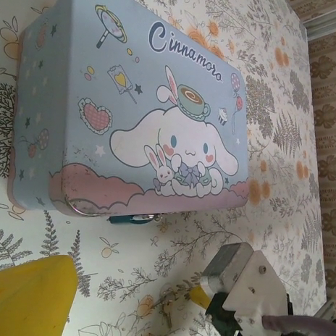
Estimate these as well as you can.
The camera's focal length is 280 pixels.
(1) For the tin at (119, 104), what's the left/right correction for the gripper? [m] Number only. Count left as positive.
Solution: +0.051
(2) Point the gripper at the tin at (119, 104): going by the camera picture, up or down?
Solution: up
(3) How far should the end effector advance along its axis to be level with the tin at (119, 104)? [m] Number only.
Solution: 0.084
